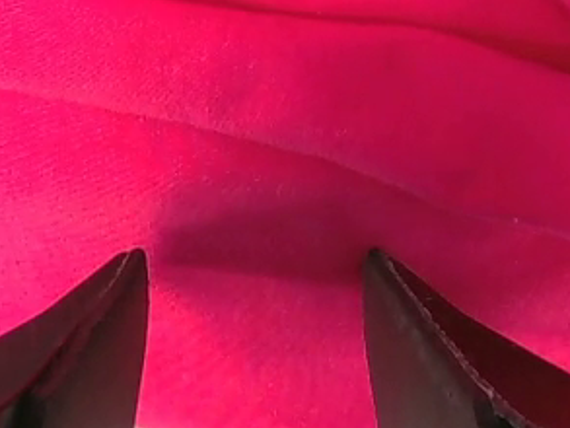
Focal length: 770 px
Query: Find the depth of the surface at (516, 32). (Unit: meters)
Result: 0.13 meters
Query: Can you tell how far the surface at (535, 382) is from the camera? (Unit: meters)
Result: 0.09 meters
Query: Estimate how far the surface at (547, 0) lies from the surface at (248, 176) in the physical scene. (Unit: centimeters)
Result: 6 centimeters
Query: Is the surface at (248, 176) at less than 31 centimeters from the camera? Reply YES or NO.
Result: YES
